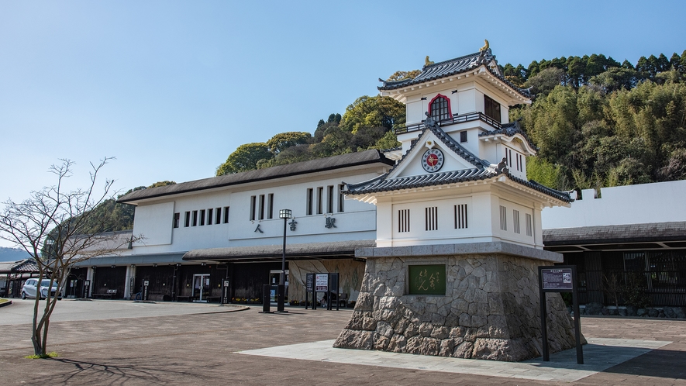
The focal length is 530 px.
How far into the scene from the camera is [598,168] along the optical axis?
151ft

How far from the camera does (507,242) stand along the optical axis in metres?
12.7

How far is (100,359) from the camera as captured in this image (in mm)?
11195

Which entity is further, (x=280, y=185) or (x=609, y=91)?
(x=609, y=91)

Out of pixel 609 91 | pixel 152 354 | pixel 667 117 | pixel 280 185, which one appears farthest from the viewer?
pixel 609 91

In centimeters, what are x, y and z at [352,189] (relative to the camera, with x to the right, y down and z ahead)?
(25, -10, 1443)

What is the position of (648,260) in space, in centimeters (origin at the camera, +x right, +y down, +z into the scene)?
(1390, 309, 2402)

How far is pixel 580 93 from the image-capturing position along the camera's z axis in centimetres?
5675

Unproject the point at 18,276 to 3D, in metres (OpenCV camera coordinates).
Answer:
(-30.68, 7.87, 49.84)

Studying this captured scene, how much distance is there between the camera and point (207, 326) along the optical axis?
1816cm

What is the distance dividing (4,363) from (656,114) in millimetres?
50010

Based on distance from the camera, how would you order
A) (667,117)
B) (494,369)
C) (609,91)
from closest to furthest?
(494,369) < (667,117) < (609,91)

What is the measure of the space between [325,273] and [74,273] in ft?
103

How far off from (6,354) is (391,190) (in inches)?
373

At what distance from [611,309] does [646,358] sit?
13519 mm

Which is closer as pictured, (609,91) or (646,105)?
(646,105)

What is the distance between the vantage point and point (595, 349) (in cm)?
1299

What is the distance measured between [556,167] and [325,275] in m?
27.2

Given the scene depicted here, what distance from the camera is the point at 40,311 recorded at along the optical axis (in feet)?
82.4

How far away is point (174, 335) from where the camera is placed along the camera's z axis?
15.7m

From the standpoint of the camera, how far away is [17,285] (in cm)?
4703

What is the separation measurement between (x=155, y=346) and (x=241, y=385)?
19.2ft

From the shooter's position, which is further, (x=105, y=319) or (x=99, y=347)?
(x=105, y=319)
